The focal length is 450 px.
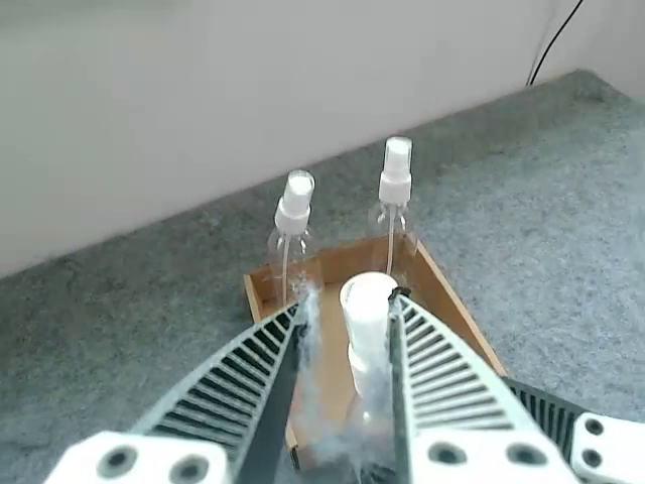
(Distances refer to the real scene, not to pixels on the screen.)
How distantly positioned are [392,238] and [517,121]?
34.7 cm

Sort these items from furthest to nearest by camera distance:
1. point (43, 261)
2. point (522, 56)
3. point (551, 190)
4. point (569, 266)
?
point (522, 56), point (551, 190), point (43, 261), point (569, 266)

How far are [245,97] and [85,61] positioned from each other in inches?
5.73

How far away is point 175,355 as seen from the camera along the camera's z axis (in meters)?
0.375

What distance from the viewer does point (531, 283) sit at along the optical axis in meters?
0.407

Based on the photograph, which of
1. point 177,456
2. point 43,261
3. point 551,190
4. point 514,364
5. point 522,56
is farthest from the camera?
point 522,56

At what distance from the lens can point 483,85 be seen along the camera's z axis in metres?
0.619

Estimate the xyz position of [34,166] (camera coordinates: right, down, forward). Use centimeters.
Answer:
(-25.3, -6.5, 40.2)

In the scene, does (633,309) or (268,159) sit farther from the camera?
(268,159)

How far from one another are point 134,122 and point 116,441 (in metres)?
0.399

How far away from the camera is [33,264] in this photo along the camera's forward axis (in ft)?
1.490

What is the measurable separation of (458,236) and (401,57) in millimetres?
223

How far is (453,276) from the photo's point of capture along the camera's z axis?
417 mm

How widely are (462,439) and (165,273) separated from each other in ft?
1.305

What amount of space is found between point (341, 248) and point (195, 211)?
0.190 meters

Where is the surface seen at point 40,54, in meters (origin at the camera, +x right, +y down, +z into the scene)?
(-0.220, -0.145, 0.355)

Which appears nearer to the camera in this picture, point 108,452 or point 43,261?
point 108,452

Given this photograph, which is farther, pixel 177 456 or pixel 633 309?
pixel 633 309

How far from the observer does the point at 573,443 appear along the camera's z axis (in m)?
0.144

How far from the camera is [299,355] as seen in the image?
123 millimetres

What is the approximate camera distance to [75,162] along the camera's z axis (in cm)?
41.7

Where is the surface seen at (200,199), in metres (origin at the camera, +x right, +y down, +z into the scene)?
(-0.135, -0.046, 0.504)

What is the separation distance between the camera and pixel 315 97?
0.501 meters
